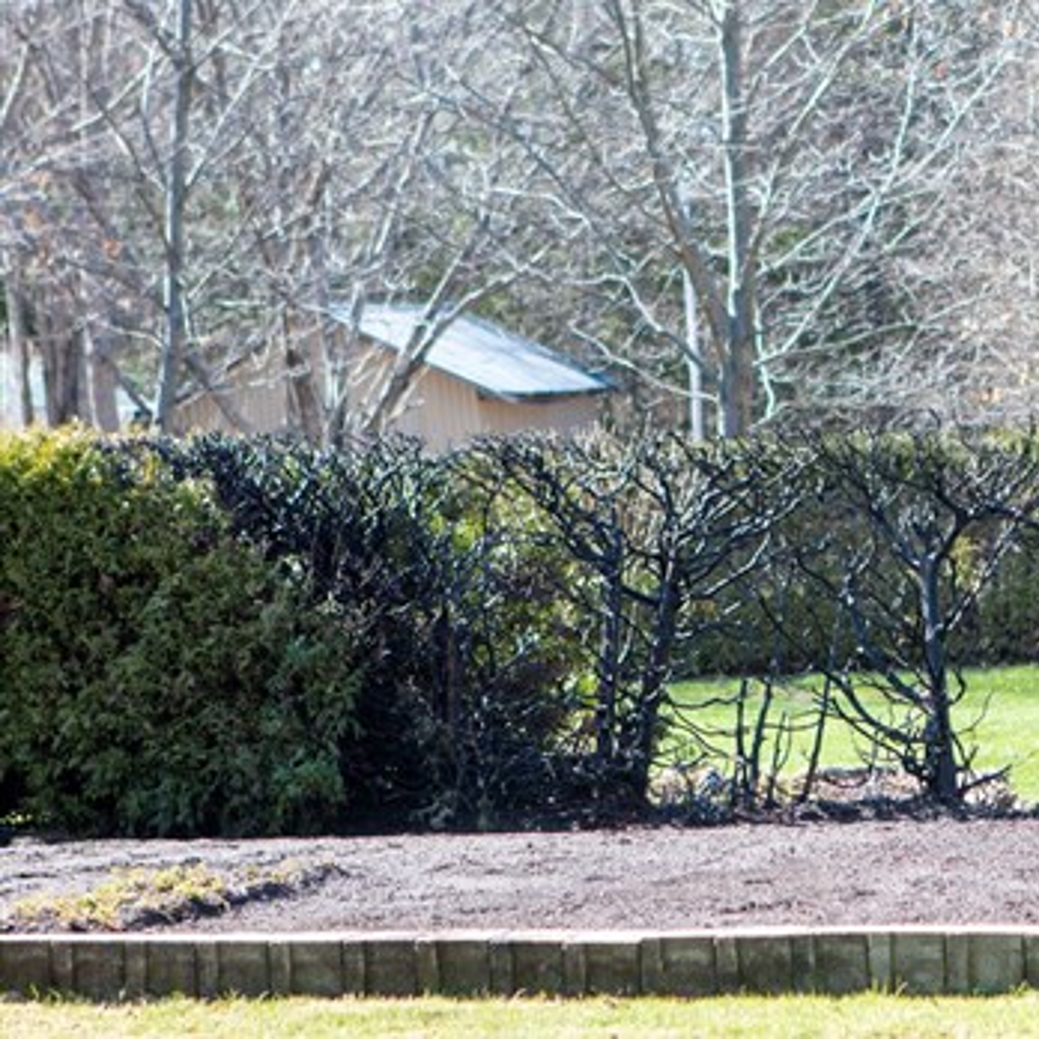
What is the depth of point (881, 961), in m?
13.74
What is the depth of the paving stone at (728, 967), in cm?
1390.6
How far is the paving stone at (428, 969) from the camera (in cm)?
1425.8
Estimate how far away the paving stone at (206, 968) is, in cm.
1458.6
